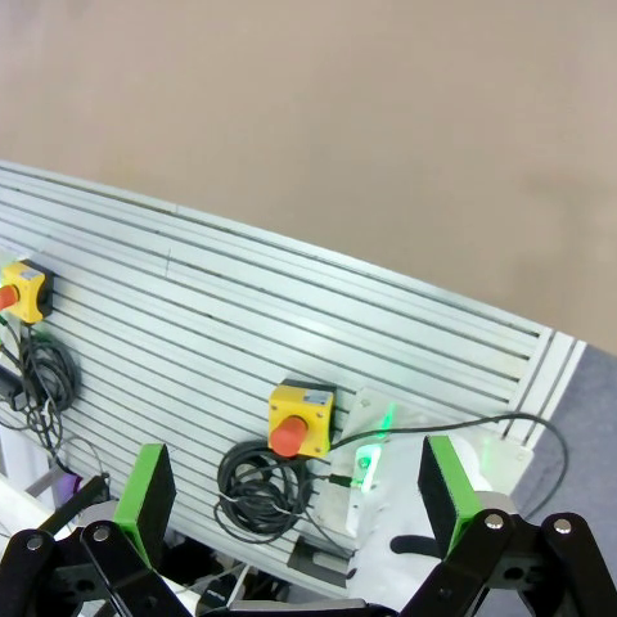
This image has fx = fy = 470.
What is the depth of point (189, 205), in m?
0.425
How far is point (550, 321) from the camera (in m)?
0.350
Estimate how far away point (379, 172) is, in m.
0.360
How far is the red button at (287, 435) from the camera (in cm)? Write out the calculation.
Physical span ≈ 3.5 cm
Edge pixels: (275, 428), (302, 443)
Span in the image = sqrt((302 - 275)^2 + (443 - 428)^2) = 31 px
Distance from the camera = focal length * physical span / span in the image = 470 * 3.5 / 31 = 53.1 cm
